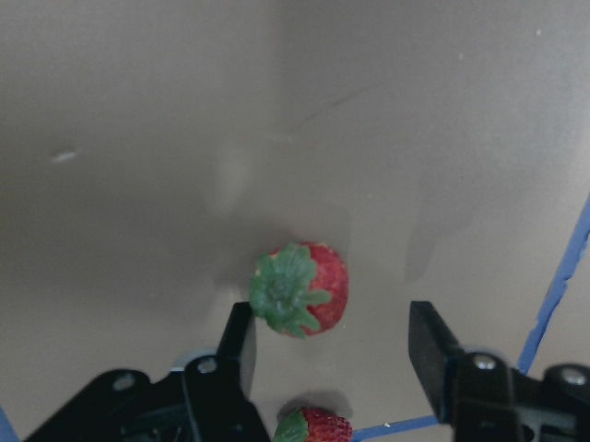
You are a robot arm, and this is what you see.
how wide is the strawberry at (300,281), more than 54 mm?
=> nope
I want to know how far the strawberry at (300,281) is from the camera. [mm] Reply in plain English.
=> The depth is 122 mm.
